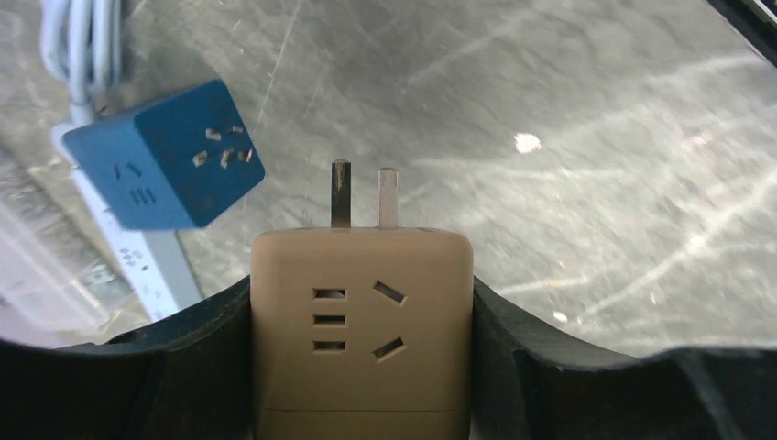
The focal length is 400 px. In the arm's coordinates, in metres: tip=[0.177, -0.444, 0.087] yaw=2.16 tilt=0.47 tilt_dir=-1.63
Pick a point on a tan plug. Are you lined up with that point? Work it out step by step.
Tan plug: at (363, 289)
Spot straight below the gripper: (427, 184)
Gap right in the picture ≈ 0.017 m, ignoring height (the point only appears left of the landing spot because of the viewpoint)
Gap up in the picture ≈ 0.032 m, ignoring height (the point only appears below the landing spot because of the viewpoint)
Picture right, in the arm's axes = (cos(yaw), sin(yaw)) = (cos(2.16), sin(2.16)) = (-0.556, 0.831)
Picture up, in the arm's axes = (-sin(yaw), cos(yaw)) = (-0.831, -0.556)
Move = gap right · picture right + gap up · picture up = 0.017 · (-0.556, 0.831) + 0.032 · (-0.831, -0.556) = (-0.036, -0.004) m
New position = tip + move = (0.177, -0.444) + (-0.036, -0.004) = (0.141, -0.448) m
Length of the move = √((-0.036)² + (-0.004)²) = 0.036 m
Lined up (within 0.02 m)? 0.036 ≥ 0.02, so no
